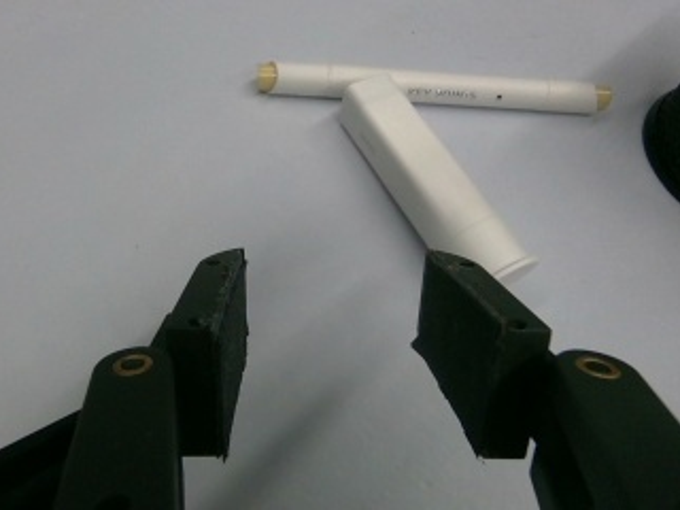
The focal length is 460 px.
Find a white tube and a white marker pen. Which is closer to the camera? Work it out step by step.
White tube: at (447, 209), depth ≈ 14.9 cm
White marker pen: at (287, 79), depth ≈ 18.5 cm
Depths: 14.9 < 18.5
Closer: white tube
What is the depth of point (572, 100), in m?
0.190
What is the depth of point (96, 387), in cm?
6.4
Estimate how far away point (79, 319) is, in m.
0.150
